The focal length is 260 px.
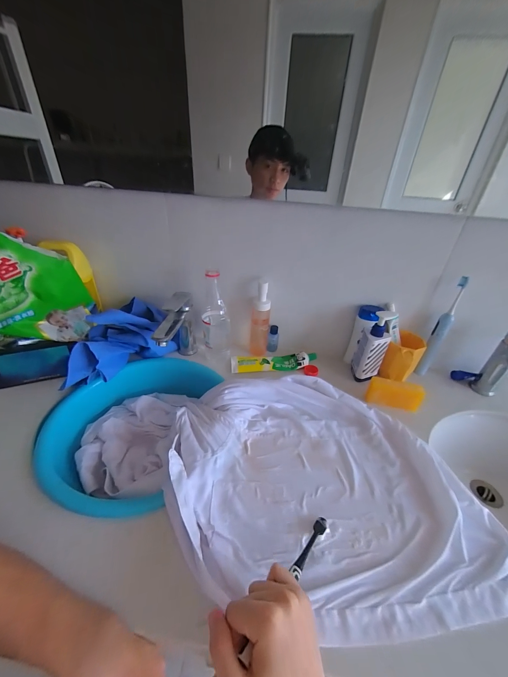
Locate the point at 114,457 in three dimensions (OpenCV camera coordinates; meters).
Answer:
(-0.250, 0.213, 0.472)

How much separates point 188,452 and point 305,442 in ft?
0.675

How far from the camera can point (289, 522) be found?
0.370m

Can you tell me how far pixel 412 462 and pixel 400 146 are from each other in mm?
2283

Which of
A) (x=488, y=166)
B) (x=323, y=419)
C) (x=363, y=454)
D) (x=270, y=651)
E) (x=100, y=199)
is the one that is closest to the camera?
(x=270, y=651)

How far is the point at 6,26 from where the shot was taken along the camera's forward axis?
43.13 inches

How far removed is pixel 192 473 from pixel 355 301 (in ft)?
1.736

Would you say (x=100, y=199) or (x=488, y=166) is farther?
(x=488, y=166)

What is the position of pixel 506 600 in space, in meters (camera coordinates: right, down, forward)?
(0.299, 0.311, 0.313)

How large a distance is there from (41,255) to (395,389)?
0.733 m

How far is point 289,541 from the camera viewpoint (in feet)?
1.155

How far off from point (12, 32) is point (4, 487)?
179.4 cm

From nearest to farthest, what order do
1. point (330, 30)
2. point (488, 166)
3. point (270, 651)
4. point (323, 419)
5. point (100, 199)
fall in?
point (270, 651) < point (323, 419) < point (100, 199) < point (330, 30) < point (488, 166)

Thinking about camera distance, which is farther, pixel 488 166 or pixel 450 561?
pixel 488 166

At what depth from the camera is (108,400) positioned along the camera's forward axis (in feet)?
1.929

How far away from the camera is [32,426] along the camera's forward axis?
0.549 m

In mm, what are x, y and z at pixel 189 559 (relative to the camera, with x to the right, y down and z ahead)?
(-84, 286, 340)

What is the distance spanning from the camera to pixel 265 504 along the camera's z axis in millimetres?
389

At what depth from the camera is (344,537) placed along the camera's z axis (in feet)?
1.180

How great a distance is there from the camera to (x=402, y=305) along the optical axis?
0.628m

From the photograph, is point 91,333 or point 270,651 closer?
point 270,651

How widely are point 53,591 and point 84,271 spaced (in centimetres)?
58.8

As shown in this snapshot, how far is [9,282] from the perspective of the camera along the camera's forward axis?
1.609ft
